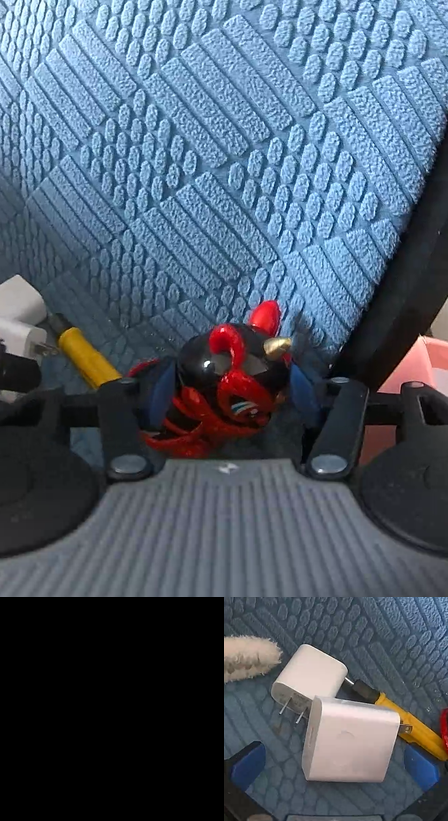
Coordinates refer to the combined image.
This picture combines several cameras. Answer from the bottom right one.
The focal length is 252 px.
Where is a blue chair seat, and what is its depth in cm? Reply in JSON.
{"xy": [255, 731], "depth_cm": 15.5}
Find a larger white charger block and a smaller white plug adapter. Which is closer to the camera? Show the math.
Larger white charger block: at (348, 741), depth ≈ 12.7 cm
Smaller white plug adapter: at (309, 675), depth ≈ 17.4 cm
Depths: 12.7 < 17.4
Closer: larger white charger block
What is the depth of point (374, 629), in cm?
19.1
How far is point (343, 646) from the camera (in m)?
0.20
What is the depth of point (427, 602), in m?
0.16
